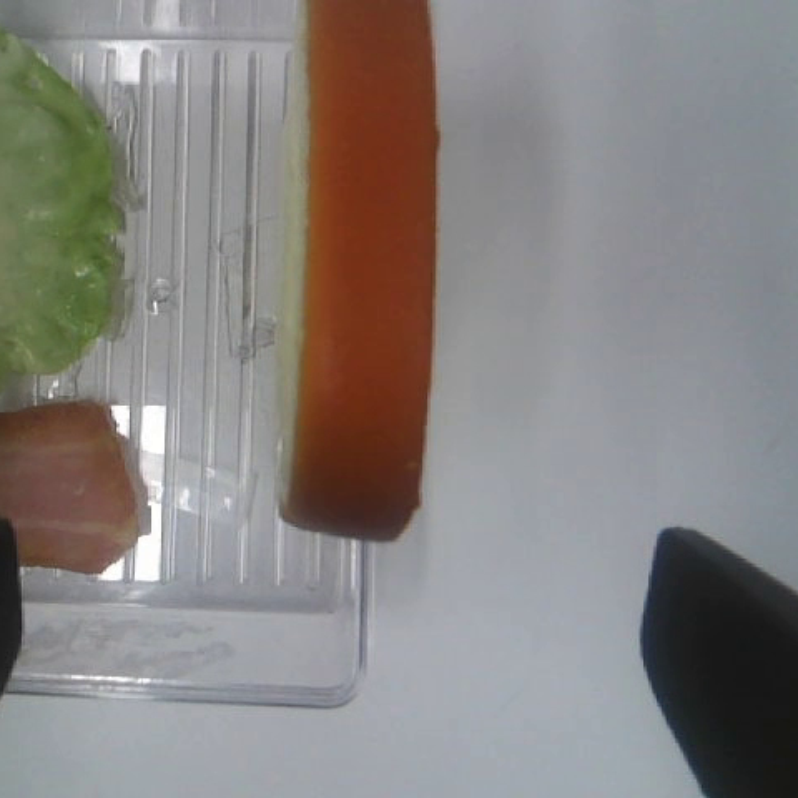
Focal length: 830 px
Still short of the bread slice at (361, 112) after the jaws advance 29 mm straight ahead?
Nope
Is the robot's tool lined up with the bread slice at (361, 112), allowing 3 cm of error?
Nope
